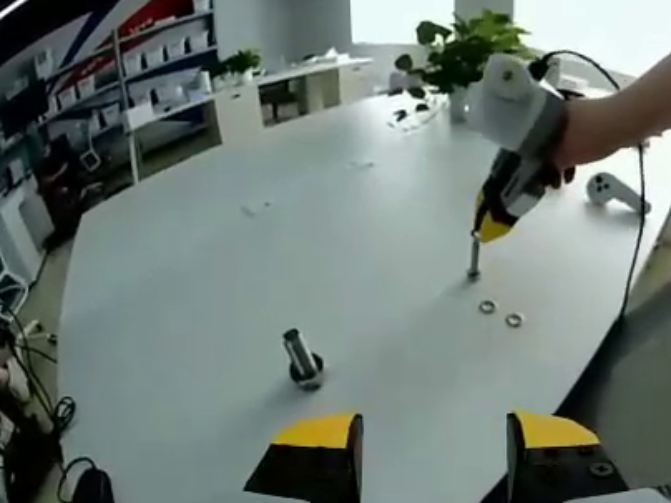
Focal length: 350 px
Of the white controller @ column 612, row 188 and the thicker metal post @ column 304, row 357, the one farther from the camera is the white controller.
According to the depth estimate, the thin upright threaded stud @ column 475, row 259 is 40 centimeters from the camera.
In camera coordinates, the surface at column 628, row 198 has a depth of 46 centimeters.
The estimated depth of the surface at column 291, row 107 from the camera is 439 centimeters.
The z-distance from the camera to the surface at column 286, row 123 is 121 centimeters.
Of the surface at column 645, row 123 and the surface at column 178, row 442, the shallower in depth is the surface at column 645, row 123.
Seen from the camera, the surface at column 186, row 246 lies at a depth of 62 centimeters.
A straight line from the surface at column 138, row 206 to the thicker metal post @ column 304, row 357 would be 77 centimeters long.
